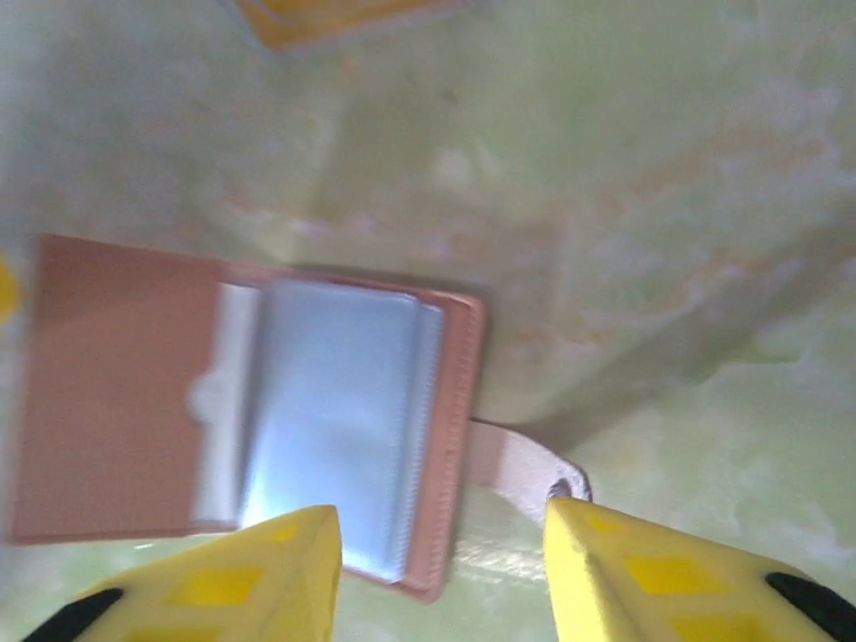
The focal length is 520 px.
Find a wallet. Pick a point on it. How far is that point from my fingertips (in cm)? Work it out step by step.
Where the fingertips would meet: pixel (441, 525), depth ≈ 9.3 cm
Wallet: pixel (209, 395), depth ≈ 19.6 cm
Ahead = object depth − fingertip depth = 19.6 − 9.3 = 10.3 cm
Right of the fingertips ≈ -8.6 cm
Down from the fingertips ≈ -0.9 cm
Distance = √(ahead² + right² + down²) = √(10.3² + (-8.6)² + (-0.9)²) = 13.4 cm
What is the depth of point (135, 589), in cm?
6.4
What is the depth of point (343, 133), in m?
0.192
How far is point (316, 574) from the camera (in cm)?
7.9
